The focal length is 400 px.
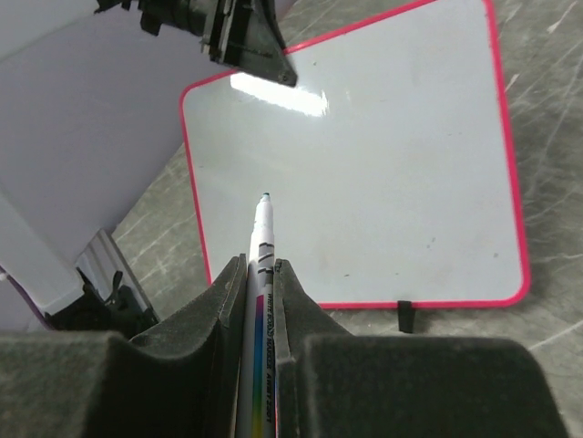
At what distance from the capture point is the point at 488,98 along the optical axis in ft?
1.075

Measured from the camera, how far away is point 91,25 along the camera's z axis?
64.1cm

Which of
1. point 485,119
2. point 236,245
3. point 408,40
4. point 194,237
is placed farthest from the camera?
point 194,237

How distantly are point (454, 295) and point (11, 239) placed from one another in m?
0.470

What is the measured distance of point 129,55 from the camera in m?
0.696

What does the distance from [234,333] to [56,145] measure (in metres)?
0.734

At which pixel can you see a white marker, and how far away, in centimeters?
(261, 237), 15.6 centimeters

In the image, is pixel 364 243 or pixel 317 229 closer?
pixel 364 243

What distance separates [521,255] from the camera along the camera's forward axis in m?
0.332

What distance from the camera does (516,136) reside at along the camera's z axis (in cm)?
43.8

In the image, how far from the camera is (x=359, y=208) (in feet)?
1.328

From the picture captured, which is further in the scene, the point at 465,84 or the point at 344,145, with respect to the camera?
the point at 344,145

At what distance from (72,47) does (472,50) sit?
616mm

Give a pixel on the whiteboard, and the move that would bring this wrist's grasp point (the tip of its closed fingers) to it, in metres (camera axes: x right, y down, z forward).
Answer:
[375,182], offset (0.094, -0.053, 0.243)

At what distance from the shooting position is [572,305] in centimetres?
34.6

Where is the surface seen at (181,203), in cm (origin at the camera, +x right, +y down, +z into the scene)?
(-19.9, -2.7, 70.8)

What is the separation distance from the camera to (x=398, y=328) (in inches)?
15.97

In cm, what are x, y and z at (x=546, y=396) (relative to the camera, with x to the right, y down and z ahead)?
(2.0, 1.4, 3.1)

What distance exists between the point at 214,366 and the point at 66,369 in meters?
0.042
